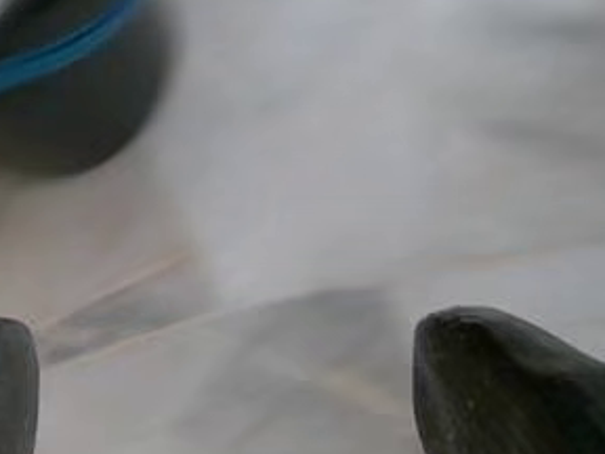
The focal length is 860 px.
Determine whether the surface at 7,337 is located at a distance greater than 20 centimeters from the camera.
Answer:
No
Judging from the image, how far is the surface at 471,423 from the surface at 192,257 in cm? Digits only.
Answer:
59.7
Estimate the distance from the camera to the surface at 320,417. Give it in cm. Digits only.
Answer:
63.1
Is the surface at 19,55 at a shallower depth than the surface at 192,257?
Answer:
Yes
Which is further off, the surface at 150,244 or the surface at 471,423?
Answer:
surface at 150,244
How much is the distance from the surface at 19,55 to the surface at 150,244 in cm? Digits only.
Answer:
24.3
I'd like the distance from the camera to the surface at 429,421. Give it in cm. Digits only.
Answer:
10.4
